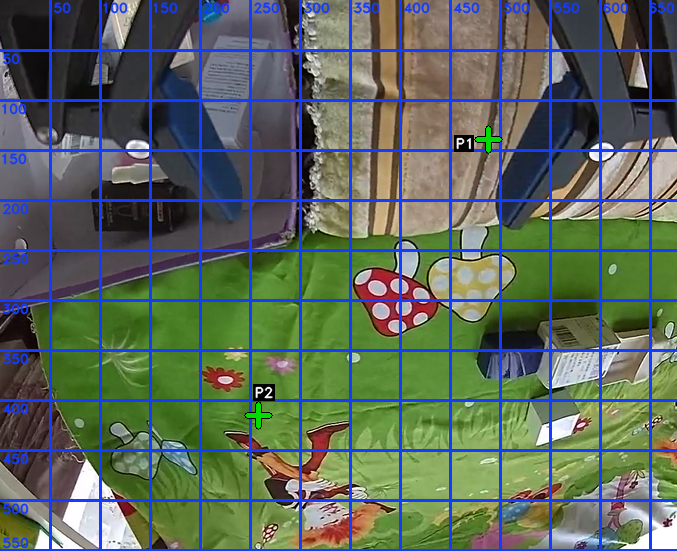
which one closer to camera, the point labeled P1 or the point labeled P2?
The point labeled P1.
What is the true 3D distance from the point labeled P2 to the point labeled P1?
27.2 cm.
